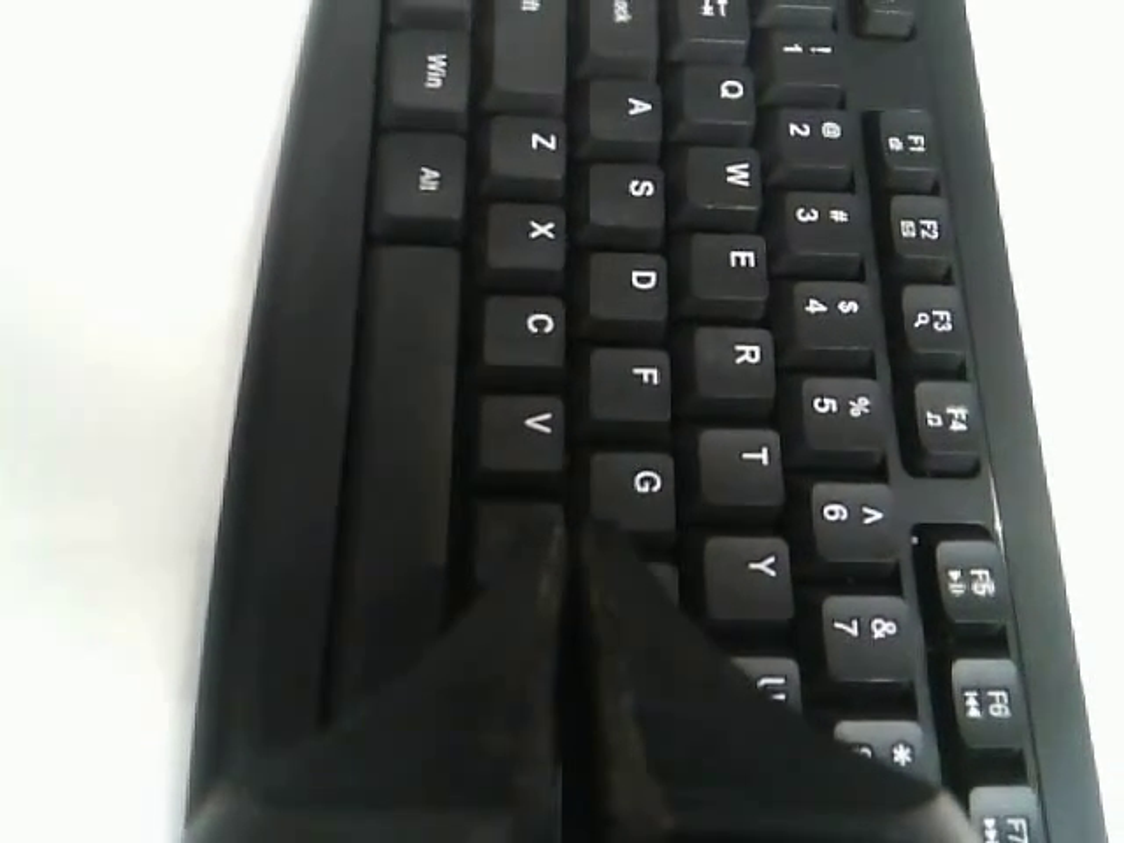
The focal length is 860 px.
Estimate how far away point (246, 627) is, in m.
0.139
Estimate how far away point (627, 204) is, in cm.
16.3
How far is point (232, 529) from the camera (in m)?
0.146
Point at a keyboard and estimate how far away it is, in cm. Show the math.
Pixel: (645, 267)
Edge pixels: (245, 376), (1033, 425)
Size in the image = √((1033 - 245)² + (425 - 376)²) = 790 px
Actual size ≈ 14.2 cm
Distance = focal length × actual size / size in the image = 860 × 14.2 / 790 = 15.5 cm
